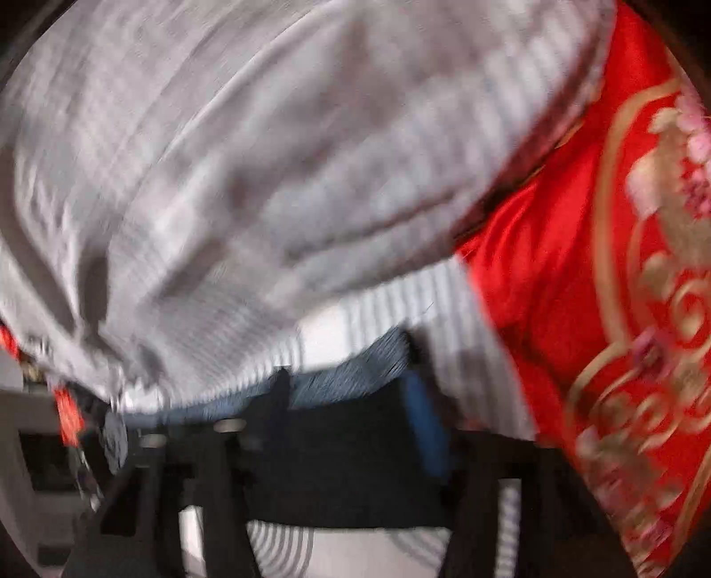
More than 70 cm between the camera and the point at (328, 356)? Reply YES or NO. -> NO.
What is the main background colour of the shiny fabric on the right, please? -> Bright red
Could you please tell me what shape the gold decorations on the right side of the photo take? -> The gold decorations form curling, scroll-like shapes.
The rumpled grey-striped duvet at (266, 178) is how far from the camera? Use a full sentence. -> Along the camera's viewing axis, the rumpled grey-striped duvet at (266, 178) is 14.9 cm out.
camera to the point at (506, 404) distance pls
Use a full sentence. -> In this image, the depth of the point at (506, 404) is roughly 17.4 cm.
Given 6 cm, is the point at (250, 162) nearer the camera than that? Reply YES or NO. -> NO.
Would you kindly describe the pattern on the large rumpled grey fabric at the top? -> The grey fabric has a pattern of stripes.
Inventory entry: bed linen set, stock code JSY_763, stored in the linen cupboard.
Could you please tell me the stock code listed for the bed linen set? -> The stock code listed for the bed linen set is JSY_763.
